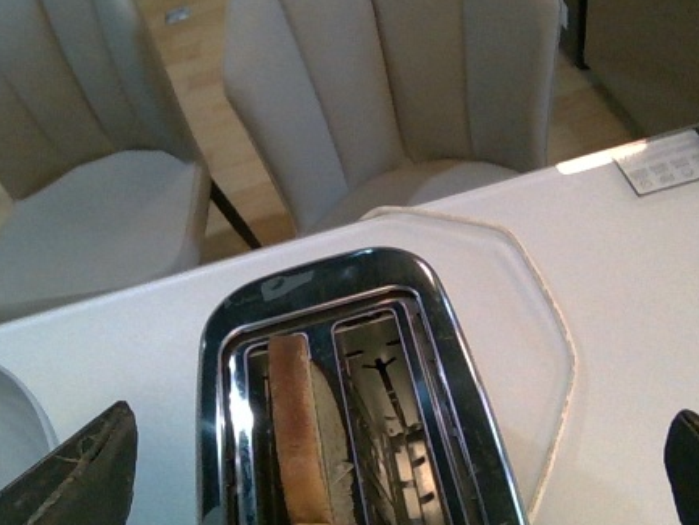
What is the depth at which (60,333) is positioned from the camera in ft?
2.359

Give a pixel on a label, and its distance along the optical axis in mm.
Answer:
(686, 157), 698 mm

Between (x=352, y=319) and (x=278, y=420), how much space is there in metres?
0.089

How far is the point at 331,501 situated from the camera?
0.304m

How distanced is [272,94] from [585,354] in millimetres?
598

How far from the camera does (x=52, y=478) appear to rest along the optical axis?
0.258 ft

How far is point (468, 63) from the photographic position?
3.336 feet

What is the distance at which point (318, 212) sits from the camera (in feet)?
3.495

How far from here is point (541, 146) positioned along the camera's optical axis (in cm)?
103.6

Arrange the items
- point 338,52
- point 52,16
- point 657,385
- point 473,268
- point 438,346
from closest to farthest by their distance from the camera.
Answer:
point 438,346 < point 657,385 < point 473,268 < point 338,52 < point 52,16

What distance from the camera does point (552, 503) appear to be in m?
0.471

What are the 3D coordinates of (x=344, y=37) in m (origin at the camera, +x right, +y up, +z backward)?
(-0.007, 0.338, -0.979)

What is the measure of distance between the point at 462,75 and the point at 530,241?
453mm

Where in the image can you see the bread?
(301, 456)

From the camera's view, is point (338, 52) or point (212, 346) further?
point (338, 52)

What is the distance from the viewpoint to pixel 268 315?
0.403 m

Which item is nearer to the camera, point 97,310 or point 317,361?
point 317,361

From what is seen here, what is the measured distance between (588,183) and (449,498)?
50.1 centimetres

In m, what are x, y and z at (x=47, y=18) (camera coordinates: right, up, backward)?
(-0.573, 0.462, -1.225)
